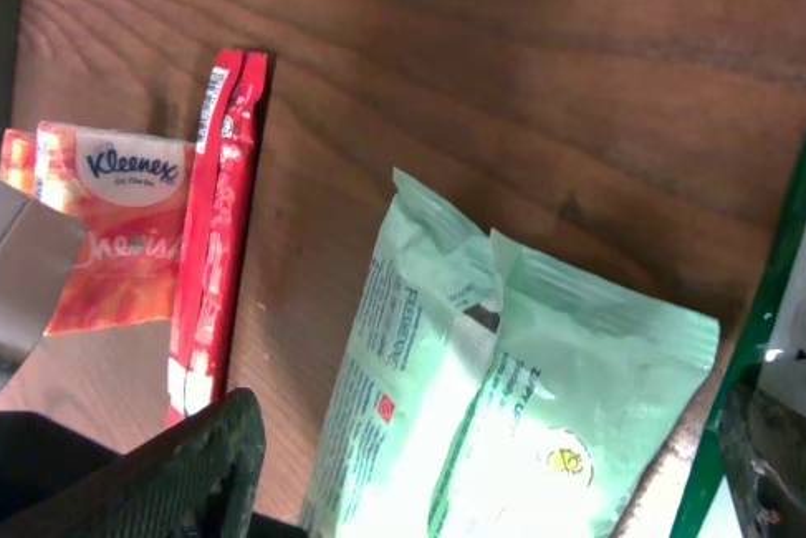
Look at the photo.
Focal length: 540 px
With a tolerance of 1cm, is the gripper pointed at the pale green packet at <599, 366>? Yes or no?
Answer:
no
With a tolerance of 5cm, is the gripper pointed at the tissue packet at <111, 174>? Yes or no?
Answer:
no
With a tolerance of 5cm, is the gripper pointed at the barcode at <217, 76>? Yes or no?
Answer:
no
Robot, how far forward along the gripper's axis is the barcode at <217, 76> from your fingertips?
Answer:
about 0.13m
